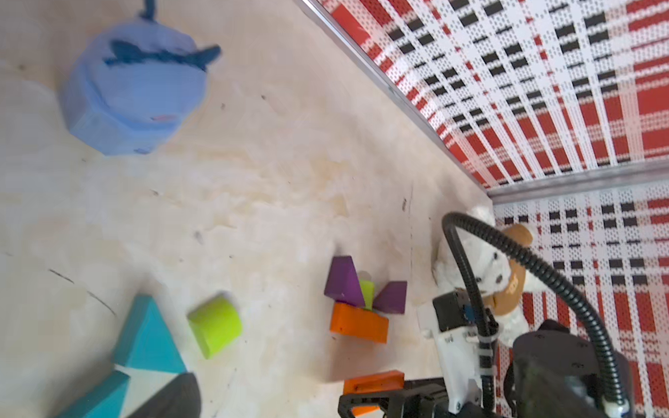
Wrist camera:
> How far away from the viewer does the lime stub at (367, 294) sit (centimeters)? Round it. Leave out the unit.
41
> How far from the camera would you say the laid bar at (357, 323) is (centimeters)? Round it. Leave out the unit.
39
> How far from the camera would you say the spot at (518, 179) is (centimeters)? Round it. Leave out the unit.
78
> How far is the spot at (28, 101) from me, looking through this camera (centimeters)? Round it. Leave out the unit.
22
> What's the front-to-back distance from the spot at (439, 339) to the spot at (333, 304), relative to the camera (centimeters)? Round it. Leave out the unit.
8
